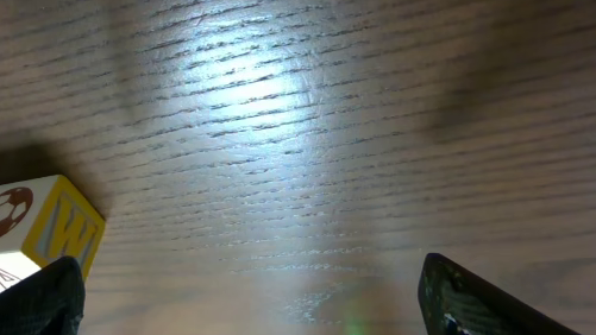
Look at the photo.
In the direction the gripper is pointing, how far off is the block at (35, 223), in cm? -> 2.0 centimetres
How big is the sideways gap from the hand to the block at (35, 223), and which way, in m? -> Left: 0.061 metres
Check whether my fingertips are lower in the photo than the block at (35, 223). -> Yes
